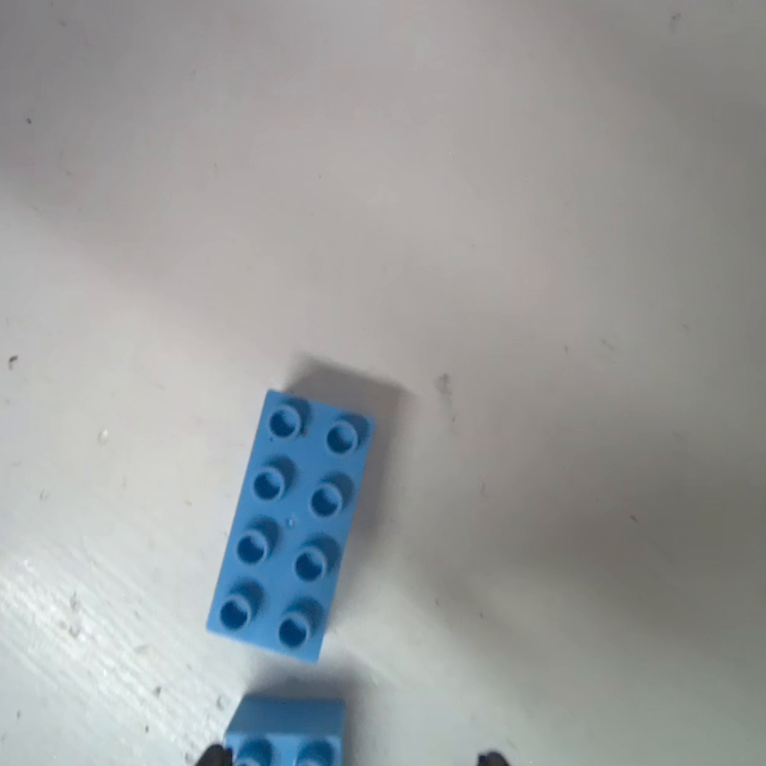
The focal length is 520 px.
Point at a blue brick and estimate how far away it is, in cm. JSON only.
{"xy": [310, 447], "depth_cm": 13.8}
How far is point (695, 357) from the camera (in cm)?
16.7
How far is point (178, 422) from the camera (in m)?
0.164
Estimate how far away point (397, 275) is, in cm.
16.7
